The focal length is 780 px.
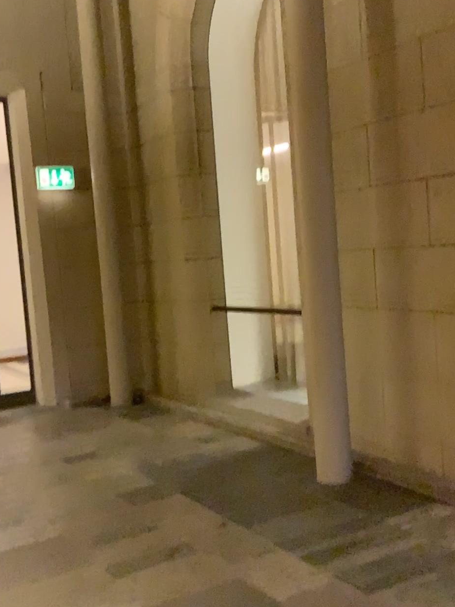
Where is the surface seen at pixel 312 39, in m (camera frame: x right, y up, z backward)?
(0.50, 1.53, -4.54)

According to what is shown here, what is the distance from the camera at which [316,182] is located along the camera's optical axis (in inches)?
180

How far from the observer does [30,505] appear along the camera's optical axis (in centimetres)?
470

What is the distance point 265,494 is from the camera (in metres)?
4.60

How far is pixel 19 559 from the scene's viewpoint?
3850 millimetres

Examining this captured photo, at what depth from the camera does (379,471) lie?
4992mm

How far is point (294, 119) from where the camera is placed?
4.51 m

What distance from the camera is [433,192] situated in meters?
4.45

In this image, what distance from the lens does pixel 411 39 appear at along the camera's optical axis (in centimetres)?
446

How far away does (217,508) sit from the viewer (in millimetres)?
4401
